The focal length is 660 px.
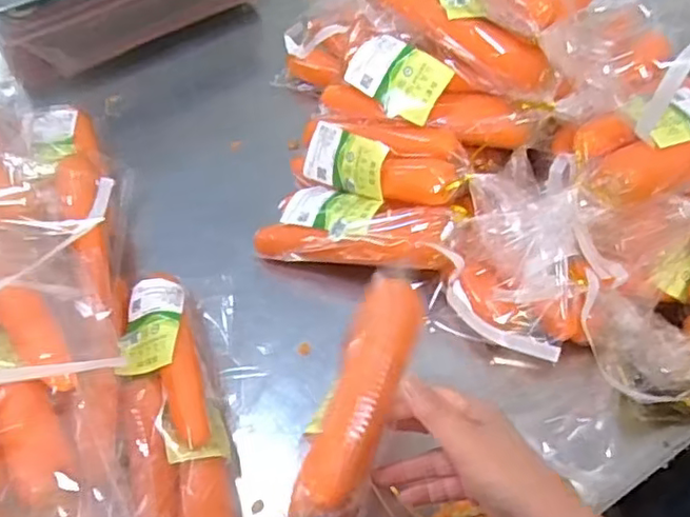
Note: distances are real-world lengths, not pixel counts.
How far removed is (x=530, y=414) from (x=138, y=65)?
2.077ft

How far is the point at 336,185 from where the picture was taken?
0.672 metres

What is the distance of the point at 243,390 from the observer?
0.603 metres

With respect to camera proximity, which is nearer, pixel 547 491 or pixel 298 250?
pixel 547 491

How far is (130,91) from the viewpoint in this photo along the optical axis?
2.735ft

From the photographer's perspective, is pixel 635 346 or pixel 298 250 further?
pixel 298 250

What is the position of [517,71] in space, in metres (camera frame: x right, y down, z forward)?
(0.147, -0.159, 0.571)

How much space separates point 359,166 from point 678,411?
14.11 inches

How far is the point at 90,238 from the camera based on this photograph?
61.5 cm

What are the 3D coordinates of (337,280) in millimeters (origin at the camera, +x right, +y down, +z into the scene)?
(-7, 23, 672)

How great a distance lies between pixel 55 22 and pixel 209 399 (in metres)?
0.493

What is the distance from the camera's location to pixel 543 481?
15.33 inches

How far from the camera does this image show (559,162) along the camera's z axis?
22.14 inches

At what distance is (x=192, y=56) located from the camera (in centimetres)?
88.2

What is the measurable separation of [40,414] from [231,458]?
15.6 cm

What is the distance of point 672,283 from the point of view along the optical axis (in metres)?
0.588

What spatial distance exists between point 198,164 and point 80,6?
228mm

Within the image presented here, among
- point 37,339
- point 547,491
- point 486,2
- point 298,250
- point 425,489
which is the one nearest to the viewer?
point 547,491

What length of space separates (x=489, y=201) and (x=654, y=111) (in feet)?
0.558

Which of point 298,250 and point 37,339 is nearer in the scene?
point 37,339

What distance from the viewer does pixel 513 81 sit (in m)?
0.577

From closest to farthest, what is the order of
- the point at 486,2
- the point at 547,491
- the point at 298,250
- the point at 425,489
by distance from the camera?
the point at 547,491 → the point at 425,489 → the point at 486,2 → the point at 298,250

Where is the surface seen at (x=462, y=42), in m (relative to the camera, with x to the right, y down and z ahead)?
(0.105, -0.192, 0.599)
